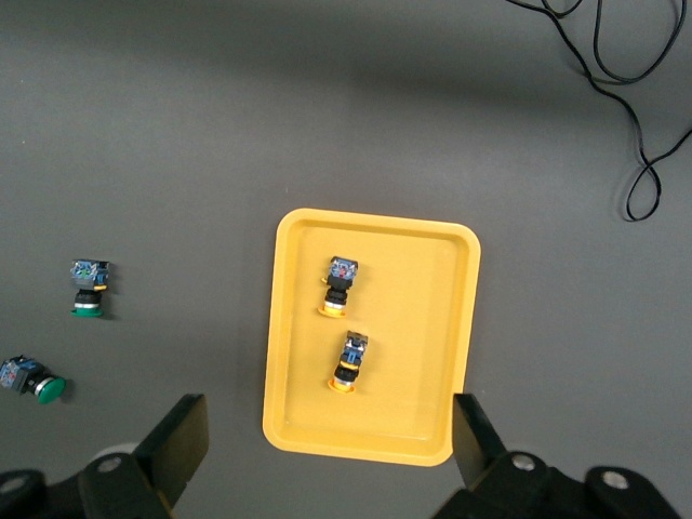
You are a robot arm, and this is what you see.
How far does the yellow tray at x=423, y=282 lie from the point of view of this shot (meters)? approximately 0.576 m
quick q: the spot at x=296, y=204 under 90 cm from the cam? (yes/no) yes
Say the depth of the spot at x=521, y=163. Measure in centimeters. approximately 55.5 cm
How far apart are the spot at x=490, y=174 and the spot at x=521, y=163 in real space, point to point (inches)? approximately 1.7 in
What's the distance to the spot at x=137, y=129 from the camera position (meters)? approximately 0.573 m
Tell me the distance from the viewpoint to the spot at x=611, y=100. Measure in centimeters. approximately 54.2 cm
